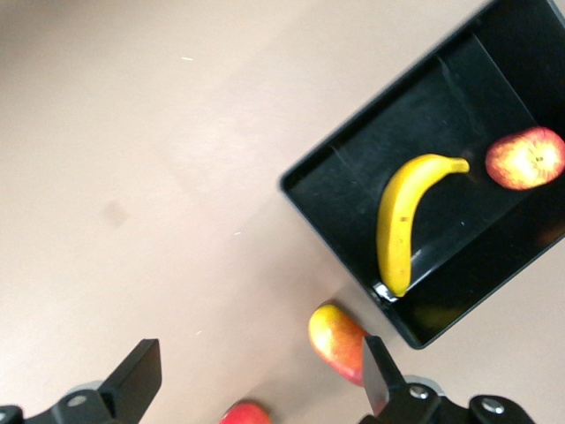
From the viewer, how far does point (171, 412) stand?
47.4 cm

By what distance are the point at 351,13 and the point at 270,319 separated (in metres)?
0.41

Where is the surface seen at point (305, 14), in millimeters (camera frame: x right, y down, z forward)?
(25, -249, 420)

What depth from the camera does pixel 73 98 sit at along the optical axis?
423mm

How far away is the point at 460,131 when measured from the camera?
0.44 meters

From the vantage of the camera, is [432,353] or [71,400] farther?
[432,353]

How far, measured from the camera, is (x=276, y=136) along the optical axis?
435 millimetres

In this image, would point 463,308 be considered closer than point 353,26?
Yes

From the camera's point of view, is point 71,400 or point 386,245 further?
point 386,245

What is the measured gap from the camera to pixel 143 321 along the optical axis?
1.498 feet

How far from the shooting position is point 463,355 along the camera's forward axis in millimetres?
479

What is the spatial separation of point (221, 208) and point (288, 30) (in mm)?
237

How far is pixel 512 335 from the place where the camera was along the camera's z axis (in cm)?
47.7

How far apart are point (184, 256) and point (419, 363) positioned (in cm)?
35.8

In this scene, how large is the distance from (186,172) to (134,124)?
88 mm

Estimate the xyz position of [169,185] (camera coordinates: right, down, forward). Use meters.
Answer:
(-0.149, -0.038, 0.438)

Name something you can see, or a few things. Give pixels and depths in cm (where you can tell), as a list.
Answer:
- box (309,200): 44.5 cm
- apple (524,158): 38.2 cm
- banana (397,221): 41.2 cm
- red round fruit (245,412)

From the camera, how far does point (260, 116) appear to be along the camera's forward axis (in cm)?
43.2
